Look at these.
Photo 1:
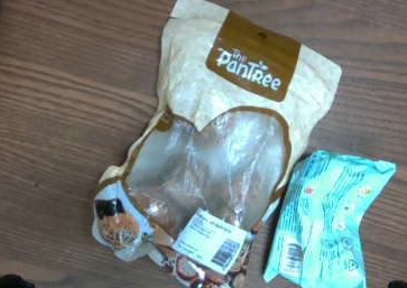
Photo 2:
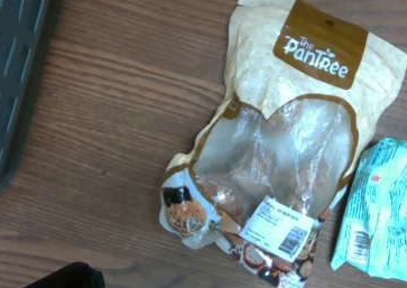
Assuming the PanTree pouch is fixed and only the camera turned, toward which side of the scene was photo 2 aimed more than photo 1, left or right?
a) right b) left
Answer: b)
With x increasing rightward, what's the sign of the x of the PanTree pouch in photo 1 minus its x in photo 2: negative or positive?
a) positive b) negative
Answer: b)
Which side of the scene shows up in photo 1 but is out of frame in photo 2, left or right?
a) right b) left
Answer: a)
